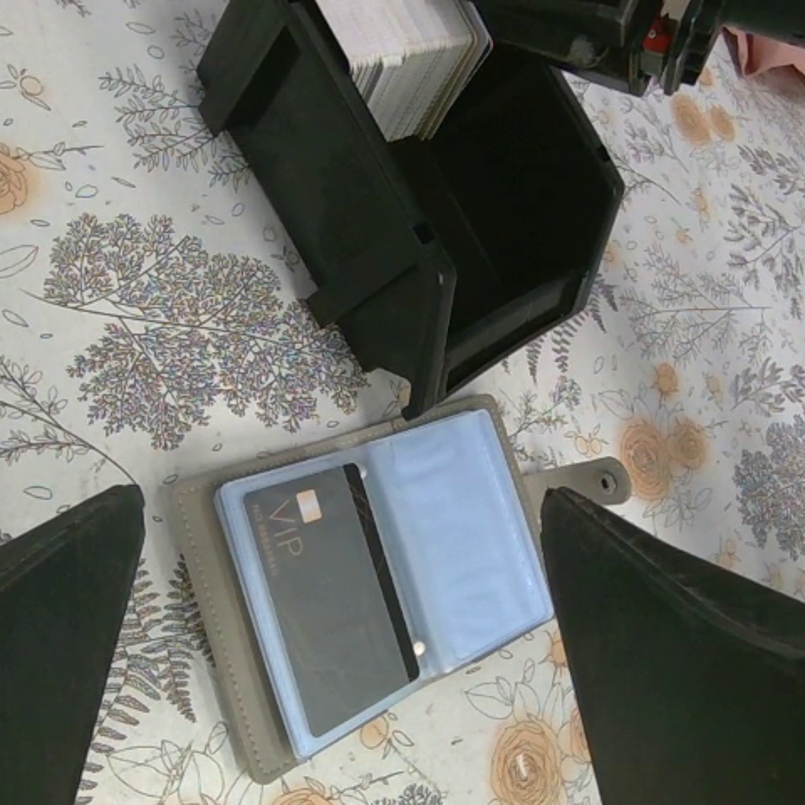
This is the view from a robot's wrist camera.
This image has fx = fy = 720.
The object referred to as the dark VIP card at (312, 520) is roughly 3.3 inches long.
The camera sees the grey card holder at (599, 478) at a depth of 12.4 inches.
